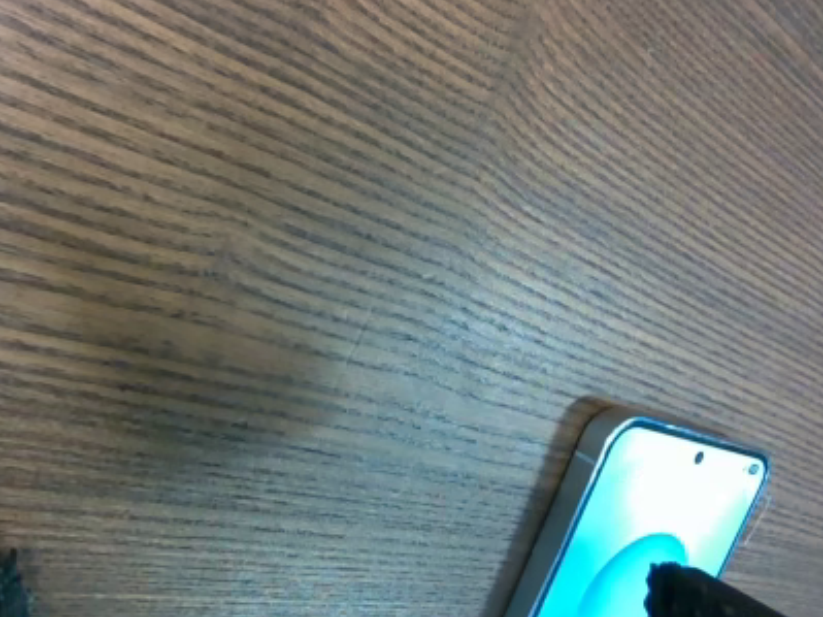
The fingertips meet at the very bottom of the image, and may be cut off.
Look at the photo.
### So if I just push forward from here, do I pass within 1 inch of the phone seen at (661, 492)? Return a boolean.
false

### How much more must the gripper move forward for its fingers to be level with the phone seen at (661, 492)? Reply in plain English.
2.2 inches or so.

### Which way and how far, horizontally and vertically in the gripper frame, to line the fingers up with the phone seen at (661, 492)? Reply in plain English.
It's 2.9 inches right and 1.0 inches down in the gripper's frame.

